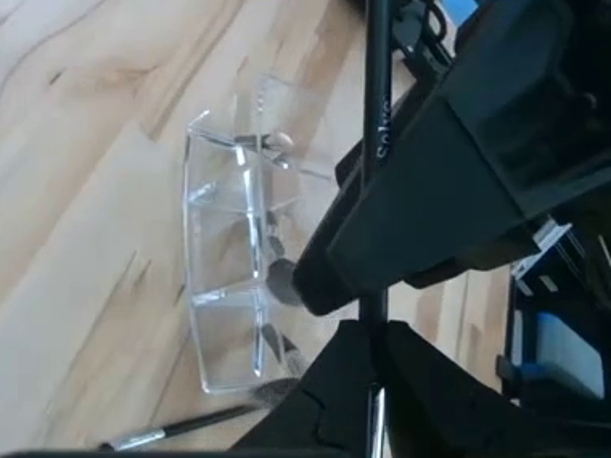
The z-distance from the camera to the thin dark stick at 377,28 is 9 centimeters.
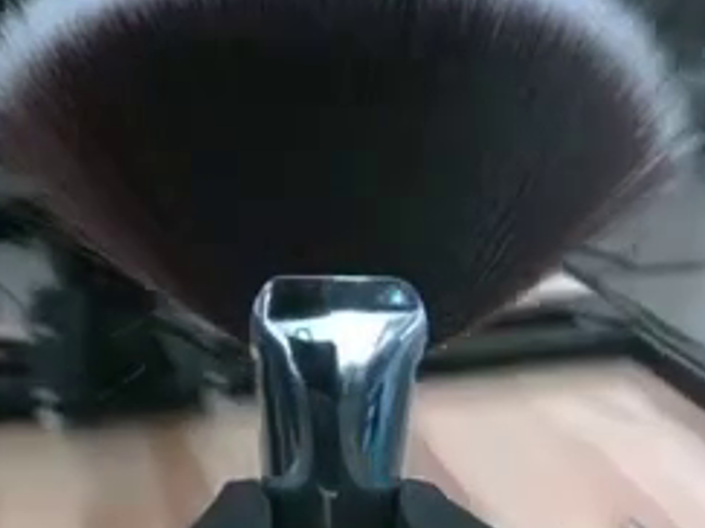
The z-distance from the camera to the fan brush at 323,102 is 10 centimeters.
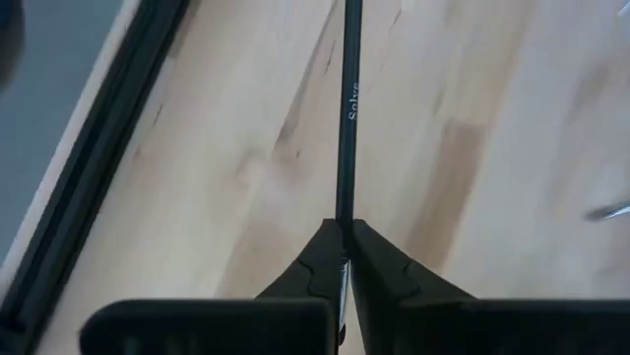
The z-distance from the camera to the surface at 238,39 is 21 centimeters.
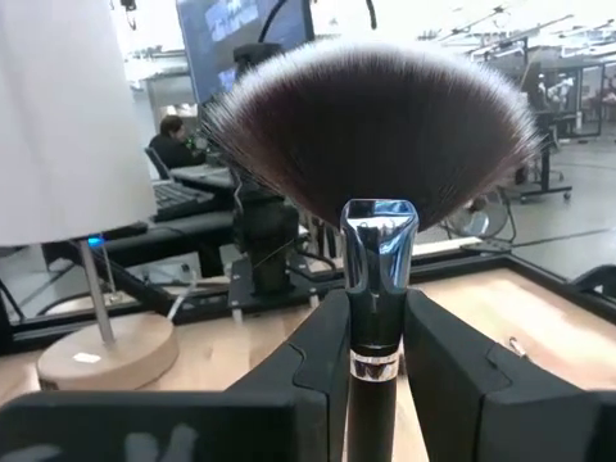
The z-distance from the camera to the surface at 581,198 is 416 centimeters.
